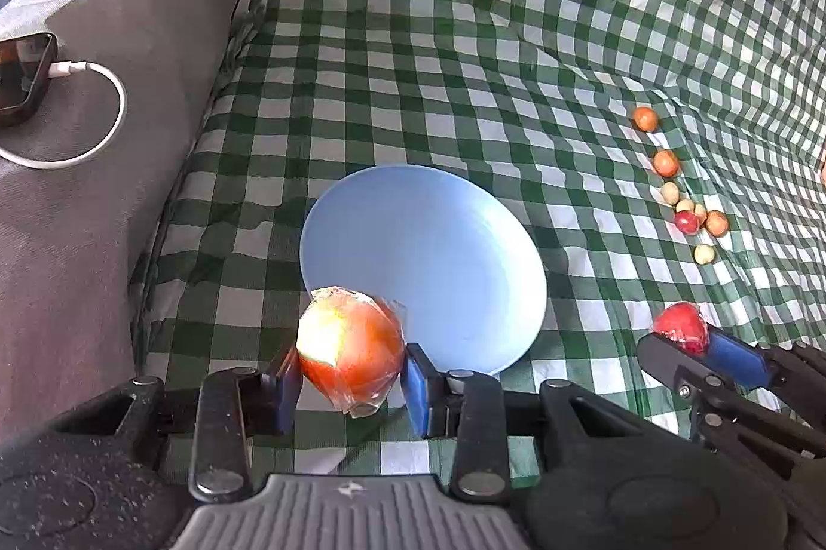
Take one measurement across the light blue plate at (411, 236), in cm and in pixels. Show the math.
Actual size ≈ 19.9 cm
Edges: (321, 196), (540, 326)
Apparent size = √((540 − 321)² + (326 − 196)²) = 255 px
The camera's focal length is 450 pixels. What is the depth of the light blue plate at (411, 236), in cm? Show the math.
Distance = focal length × actual size ÷ apparent size = 450 × 19.9 ÷ 255 = 35.1 cm
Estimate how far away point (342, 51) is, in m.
0.52
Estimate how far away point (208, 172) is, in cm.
37.6
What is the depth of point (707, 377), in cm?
12.5
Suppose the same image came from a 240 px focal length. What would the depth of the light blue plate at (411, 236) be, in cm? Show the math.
Distance = focal length × actual size ÷ apparent size = 240 × 19.9 ÷ 255 = 18.7 cm
